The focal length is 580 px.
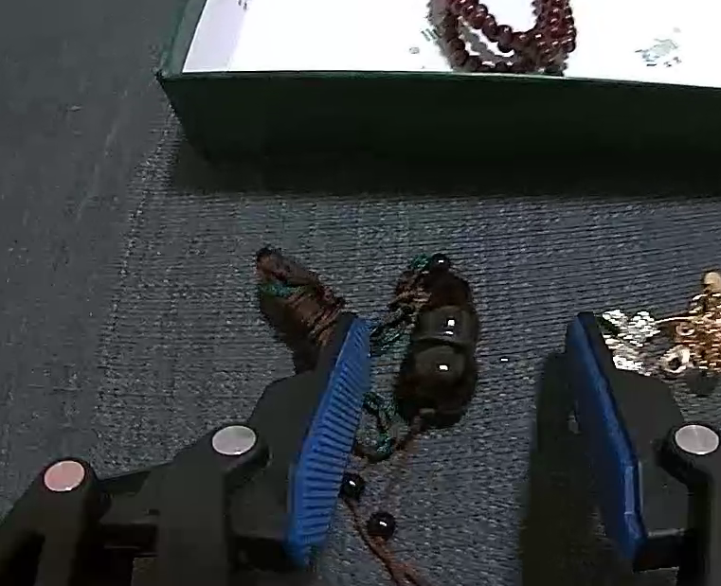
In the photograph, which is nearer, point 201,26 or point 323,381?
point 323,381

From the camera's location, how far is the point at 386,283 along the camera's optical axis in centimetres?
13.9

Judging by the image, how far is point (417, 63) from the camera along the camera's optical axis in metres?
0.163

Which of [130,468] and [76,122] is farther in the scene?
[76,122]

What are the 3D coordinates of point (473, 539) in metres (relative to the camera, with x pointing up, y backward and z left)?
(-0.053, -0.116, -0.022)

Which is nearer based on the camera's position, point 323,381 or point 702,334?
point 323,381

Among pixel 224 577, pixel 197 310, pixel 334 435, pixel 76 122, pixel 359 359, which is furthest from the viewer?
pixel 76 122

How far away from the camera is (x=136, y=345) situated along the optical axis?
0.137 m

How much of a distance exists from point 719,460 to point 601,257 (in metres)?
0.079

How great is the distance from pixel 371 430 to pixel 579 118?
0.086 meters

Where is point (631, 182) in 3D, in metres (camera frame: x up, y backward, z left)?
(0.029, -0.144, -0.073)

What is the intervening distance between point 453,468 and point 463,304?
0.121 ft

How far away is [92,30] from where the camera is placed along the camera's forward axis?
18.3 centimetres

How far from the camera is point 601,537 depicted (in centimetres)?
11.3

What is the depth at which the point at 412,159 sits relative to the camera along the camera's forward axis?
5.86 inches

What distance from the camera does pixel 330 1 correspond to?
0.582 feet

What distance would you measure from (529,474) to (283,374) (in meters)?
0.058

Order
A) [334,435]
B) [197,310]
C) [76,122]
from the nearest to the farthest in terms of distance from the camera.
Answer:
[334,435] < [197,310] < [76,122]

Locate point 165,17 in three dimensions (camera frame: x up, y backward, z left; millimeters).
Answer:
(92, -182, 73)

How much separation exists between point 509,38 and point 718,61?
82 millimetres

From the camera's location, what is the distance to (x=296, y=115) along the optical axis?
134 millimetres

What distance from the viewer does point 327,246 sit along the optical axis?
14.4 cm

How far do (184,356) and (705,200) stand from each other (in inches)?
5.62
